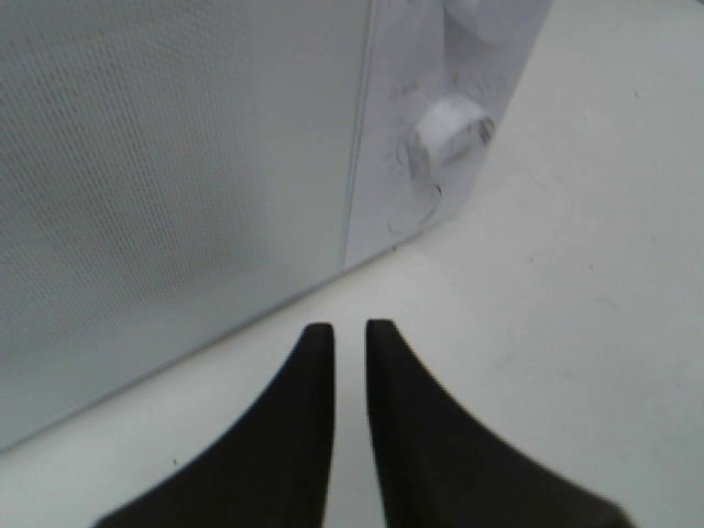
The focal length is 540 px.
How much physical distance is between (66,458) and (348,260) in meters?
0.171

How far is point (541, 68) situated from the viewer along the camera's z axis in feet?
1.614

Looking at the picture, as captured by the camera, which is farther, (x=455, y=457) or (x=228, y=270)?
(x=228, y=270)

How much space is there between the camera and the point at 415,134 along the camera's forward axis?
0.254 meters

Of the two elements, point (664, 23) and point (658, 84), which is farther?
point (664, 23)

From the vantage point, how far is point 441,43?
0.717ft

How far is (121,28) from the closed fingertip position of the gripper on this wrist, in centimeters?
10.4

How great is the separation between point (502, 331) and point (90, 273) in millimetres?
229

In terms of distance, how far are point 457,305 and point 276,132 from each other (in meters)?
0.182

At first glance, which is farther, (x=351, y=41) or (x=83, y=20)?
(x=351, y=41)

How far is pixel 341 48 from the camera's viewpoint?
0.188 meters

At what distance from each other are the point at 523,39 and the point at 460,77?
1.45 inches

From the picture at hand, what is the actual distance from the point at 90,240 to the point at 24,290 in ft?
0.085

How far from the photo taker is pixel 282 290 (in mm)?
293

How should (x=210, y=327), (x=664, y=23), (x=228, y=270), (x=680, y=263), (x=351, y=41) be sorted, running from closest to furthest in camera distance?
(x=351, y=41) < (x=228, y=270) < (x=210, y=327) < (x=680, y=263) < (x=664, y=23)

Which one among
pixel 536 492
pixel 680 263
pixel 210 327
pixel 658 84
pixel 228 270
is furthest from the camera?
pixel 658 84

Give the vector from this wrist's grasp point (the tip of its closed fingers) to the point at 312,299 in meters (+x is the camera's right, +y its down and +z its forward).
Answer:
(-0.023, 0.005, 0.210)

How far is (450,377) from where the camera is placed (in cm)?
30.5

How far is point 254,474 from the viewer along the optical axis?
6.7cm

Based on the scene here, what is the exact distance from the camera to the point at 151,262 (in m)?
0.208

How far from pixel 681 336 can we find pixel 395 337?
296 millimetres

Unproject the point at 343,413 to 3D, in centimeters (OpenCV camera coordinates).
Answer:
(-0.3, 9.2, 29.0)

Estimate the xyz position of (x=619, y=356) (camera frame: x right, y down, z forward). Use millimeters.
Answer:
(157, 68, 320)

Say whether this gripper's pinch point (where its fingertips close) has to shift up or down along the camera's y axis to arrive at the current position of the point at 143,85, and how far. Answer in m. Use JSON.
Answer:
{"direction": "up", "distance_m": 0.075}

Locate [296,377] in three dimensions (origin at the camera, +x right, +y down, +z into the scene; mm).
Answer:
(-9, 24, 93)

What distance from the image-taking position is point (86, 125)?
15.2 centimetres

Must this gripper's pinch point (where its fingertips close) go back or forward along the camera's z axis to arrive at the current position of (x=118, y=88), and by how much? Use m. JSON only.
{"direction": "forward", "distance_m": 0.029}
